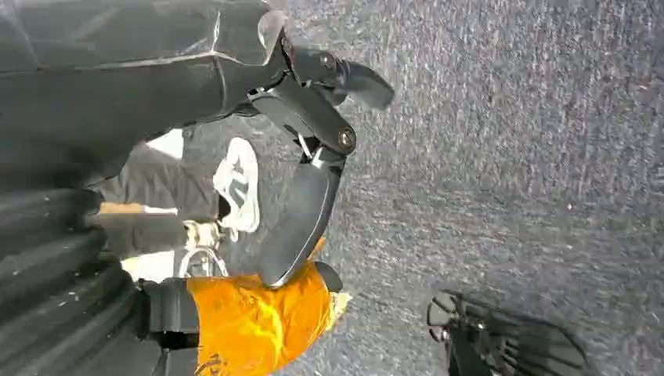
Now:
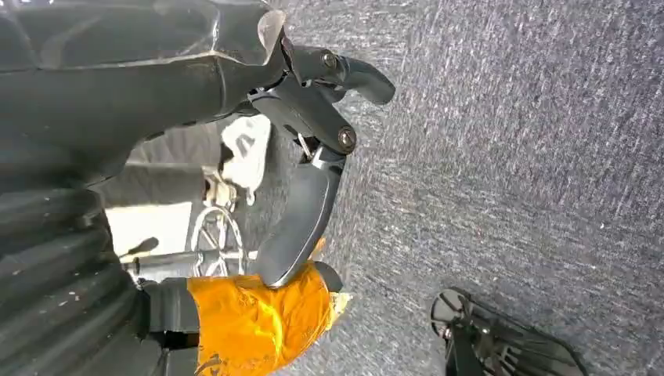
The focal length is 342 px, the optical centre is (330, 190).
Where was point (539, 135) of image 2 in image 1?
[498, 132]
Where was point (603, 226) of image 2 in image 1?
[570, 207]
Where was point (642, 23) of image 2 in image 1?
[566, 22]
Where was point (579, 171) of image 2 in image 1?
[540, 159]
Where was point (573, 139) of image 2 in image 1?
[529, 131]
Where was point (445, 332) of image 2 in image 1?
[443, 335]
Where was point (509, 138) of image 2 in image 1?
[472, 138]
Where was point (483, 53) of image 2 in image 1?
[436, 66]
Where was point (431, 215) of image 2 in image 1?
[413, 222]
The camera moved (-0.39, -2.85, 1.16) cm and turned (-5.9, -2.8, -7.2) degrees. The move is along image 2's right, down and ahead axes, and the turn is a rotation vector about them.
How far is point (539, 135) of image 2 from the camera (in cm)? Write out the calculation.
Match in image 1: (498, 132)
Lens distortion: small
Without the rotation = (498, 132) rotated by (5.9, 2.8, 7.2) degrees = (532, 117)
Disparity in y = 117 - 135 = -18 px
Pixels from centre = 117 - 190 = -73 px
Depth = (focal length * move down - pixels from centre * move ahead) / disparity = (342 * (-2.85) - (-73) * 1.16) / (-18) = (-974.7 - (-84.68)) / (-18) = -890.02 / (-18) = 49.4 cm
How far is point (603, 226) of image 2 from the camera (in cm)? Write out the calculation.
Match in image 1: (570, 207)
Lens distortion: small
Without the rotation = (570, 207) rotated by (5.9, 2.8, 7.2) degrees = (593, 204)
Disparity in y = 204 - 226 = -22 px
Pixels from centre = 204 - 190 = 14 px
Depth = (focal length * move down - pixels from centre * move ahead) / disparity = (342 * (-2.85) - 14 * 1.16) / (-22) = (-974.7 - 16.24) / (-22) = -990.94 / (-22) = 45.0 cm
